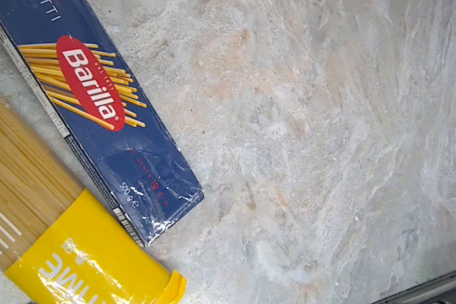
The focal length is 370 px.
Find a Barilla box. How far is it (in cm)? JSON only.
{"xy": [50, 30], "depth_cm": 29.6}
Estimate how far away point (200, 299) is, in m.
0.365
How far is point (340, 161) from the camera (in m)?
0.498
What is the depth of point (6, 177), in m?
0.273
